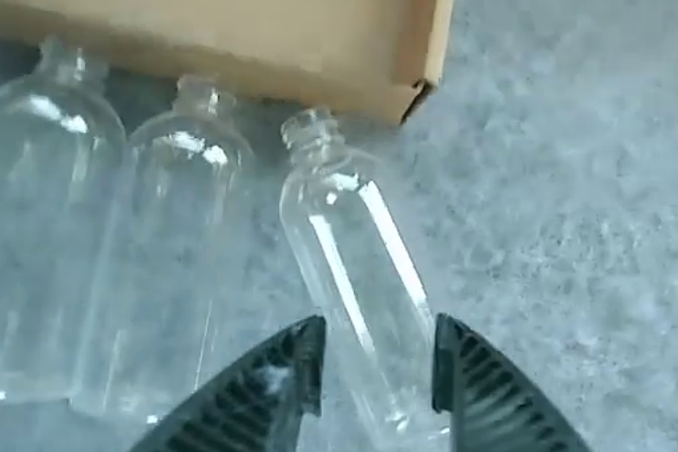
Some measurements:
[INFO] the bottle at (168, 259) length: 5 inches
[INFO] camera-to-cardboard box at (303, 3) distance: 9 inches
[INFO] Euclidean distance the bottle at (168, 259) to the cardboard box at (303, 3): 4 inches
